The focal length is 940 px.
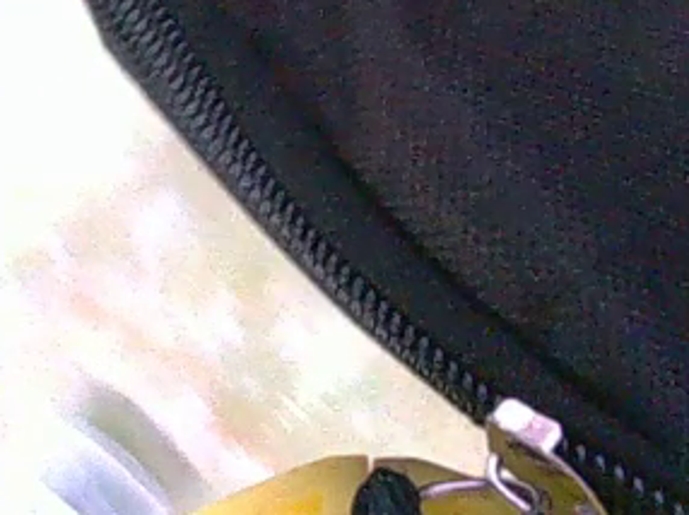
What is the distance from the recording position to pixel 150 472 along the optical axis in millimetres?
222

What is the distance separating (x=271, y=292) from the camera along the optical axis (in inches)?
8.25

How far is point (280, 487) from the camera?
87 millimetres

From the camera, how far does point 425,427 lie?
0.192 metres

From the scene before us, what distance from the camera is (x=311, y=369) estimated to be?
0.669ft

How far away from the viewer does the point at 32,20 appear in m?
0.247

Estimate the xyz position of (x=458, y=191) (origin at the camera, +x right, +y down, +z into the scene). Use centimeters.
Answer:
(1.3, -0.8, 10.5)

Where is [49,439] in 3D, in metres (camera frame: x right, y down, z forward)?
(-0.072, 0.044, 0.236)

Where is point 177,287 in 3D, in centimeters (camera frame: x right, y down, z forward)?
(-3.9, 0.7, 22.1)

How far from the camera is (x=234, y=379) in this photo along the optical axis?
0.698 ft

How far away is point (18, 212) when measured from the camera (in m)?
0.245

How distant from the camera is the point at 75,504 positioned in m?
0.226

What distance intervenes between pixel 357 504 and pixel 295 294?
0.413ft
